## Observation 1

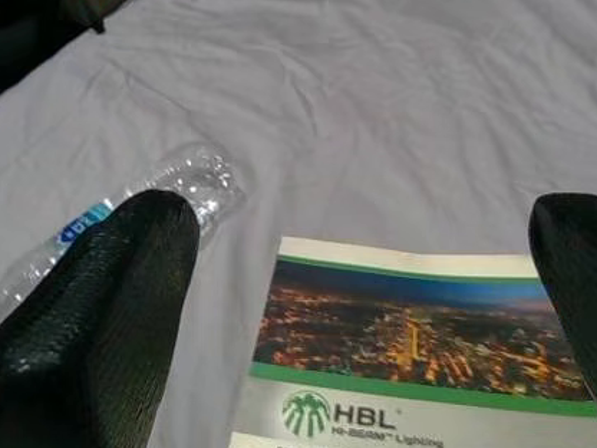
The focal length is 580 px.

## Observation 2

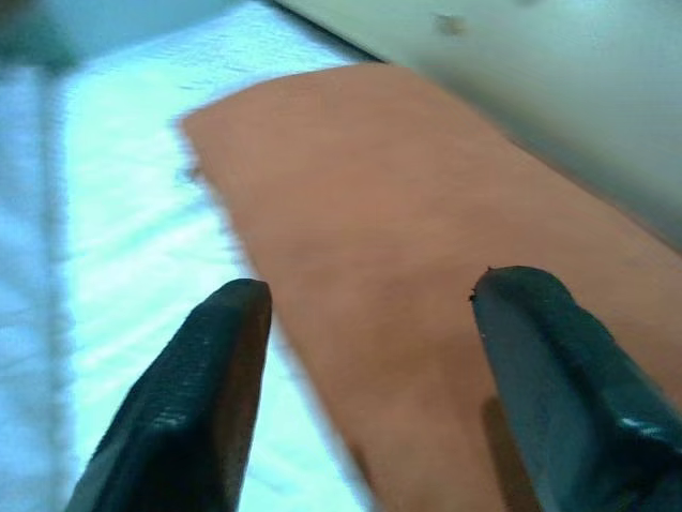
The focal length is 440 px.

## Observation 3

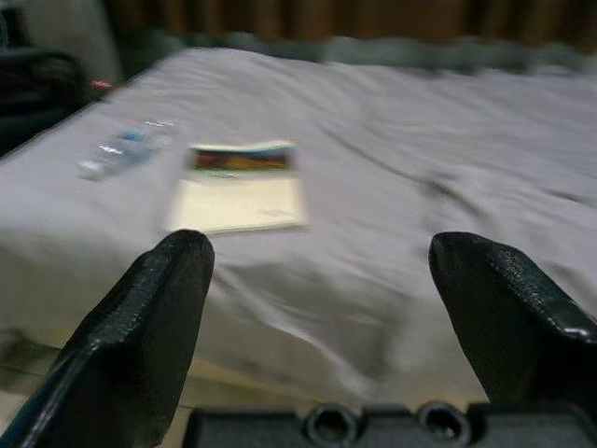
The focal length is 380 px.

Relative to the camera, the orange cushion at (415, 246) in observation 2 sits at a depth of 22.5 centimeters.
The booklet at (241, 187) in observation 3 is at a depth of 65.0 centimeters.
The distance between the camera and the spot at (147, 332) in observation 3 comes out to 6.2 centimeters.
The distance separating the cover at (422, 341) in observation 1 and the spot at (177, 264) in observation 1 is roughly 27.7 centimeters.
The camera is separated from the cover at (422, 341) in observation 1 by 34.7 centimeters.
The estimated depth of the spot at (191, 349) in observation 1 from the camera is 35.5 centimeters.
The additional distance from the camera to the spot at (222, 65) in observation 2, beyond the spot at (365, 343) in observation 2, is 40.8 centimeters.
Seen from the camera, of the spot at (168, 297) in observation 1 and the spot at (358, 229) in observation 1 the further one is the spot at (358, 229) in observation 1.
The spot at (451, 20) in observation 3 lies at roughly 101.6 centimeters from the camera.
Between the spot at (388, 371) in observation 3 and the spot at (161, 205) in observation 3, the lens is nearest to the spot at (388, 371) in observation 3.
